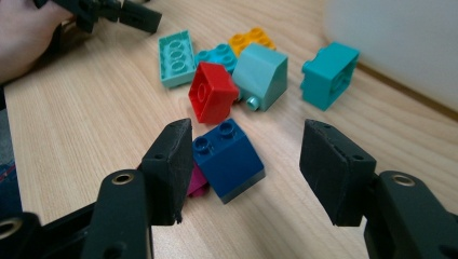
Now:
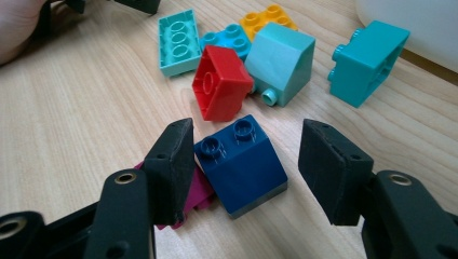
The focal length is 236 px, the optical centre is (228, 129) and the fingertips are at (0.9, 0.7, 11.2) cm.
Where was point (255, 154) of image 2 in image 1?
[236, 149]
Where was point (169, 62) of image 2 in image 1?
[168, 75]
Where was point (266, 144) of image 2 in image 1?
[244, 140]
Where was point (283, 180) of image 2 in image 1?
[261, 168]
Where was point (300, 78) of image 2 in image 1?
[277, 87]
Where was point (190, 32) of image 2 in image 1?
[186, 50]
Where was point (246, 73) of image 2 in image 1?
[233, 84]
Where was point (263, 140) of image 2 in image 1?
[241, 138]
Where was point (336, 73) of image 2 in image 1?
[306, 83]
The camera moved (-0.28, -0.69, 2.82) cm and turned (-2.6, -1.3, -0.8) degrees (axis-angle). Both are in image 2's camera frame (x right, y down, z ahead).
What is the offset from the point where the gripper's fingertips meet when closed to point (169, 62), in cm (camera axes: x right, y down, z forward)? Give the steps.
In image 1: (168, 75)
Lens distortion: small
With the camera's turn undone = (168, 75) rotated by (2.6, 1.3, 0.8) degrees = (174, 63)
Shift in x = 174 - 169 = 5 px, too small to triangulate
Depth by eye ≈ 17.8 cm
Right of the camera = (x - centre x) × depth / focal length = (169 - 228) × 17.8 / 236 = -4.5 cm
Down from the camera = (y - centre y) × depth / focal length = (62 - 129) × 17.8 / 236 = -5.1 cm
From the fingertips = (right, down, depth) - fingertips = (-4.5, -5.1, 17.8) - (0.9, 0.7, 11.2) = (-5.4, -5.8, 6.6) cm
Between the fingers? no
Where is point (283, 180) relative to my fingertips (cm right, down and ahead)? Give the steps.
In image 1: (261, 168)
Lens distortion: small
With the camera's turn undone = (261, 168) rotated by (2.6, 1.3, 0.8) degrees = (266, 158)
Shift in y = 158 - 180 = -22 px
Pixels from centre = 158 - 129 = 29 px
Depth = (focal length × move down - pixels from centre × move ahead) / shift = (236 × (-0.69) - 29 × 2.82) / (-22) = (-162.84 - 81.78) / (-22) = -244.62 / (-22) = 11.1 cm
Right of the camera = (x - centre x) × depth / focal length = (283 - 228) × 11.1 / 236 = 2.6 cm
Down from the camera = (y - centre y) × depth / focal length = (180 - 129) × 11.1 / 236 = 2.4 cm
From the fingertips = (right, down, depth) - fingertips = (2.6, 2.4, 11.1) - (0.9, 0.7, 11.2) = (1.7, 1.7, -0.1) cm
Between the fingers? maybe
